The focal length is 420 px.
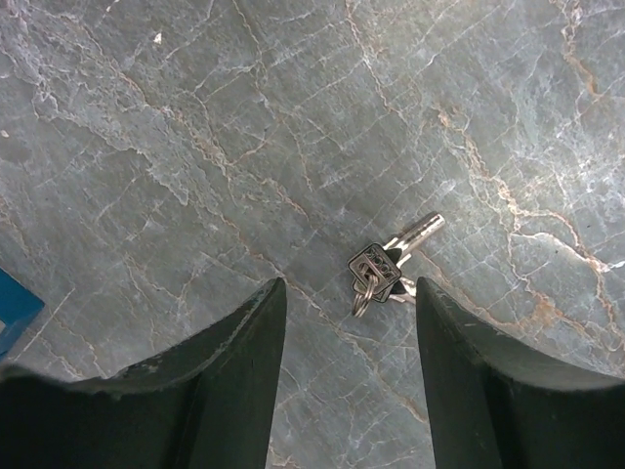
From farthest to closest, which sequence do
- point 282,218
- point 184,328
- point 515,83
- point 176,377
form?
point 184,328
point 282,218
point 515,83
point 176,377

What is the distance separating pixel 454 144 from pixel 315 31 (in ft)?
0.210

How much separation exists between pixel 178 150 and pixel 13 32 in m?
0.073

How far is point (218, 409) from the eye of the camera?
0.075 m

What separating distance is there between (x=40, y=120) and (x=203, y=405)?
15.7 centimetres

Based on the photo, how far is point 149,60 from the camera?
16.3cm

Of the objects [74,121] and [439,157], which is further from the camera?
[74,121]

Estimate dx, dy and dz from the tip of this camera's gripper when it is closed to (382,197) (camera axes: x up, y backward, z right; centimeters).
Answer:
(3.3, -1.2, 1.4)

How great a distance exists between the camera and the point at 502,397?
0.059m

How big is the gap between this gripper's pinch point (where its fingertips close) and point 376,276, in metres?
0.021

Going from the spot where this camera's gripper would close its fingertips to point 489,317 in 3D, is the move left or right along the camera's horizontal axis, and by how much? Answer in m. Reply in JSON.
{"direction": "right", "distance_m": 0.059}

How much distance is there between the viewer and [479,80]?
0.144 meters

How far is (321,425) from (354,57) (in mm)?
156

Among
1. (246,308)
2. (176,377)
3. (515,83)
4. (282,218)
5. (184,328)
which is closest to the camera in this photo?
(176,377)

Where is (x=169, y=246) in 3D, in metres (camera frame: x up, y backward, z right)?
(-0.005, -0.181, -0.059)

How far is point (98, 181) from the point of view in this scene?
179 mm

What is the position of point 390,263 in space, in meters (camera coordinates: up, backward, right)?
(-0.011, -0.164, 0.031)

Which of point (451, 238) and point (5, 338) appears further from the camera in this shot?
point (5, 338)

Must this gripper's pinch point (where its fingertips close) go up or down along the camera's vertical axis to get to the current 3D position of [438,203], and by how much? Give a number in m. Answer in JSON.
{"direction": "up", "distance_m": 0.031}

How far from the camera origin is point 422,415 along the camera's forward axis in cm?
18.2

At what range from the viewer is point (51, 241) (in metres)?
0.190

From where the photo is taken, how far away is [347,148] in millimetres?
158

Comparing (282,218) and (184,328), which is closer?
(282,218)

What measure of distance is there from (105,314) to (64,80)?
9.7cm

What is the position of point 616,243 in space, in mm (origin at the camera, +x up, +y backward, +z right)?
(-4, -150, 116)

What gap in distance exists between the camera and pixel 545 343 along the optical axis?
0.164 meters

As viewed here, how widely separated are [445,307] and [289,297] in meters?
0.081
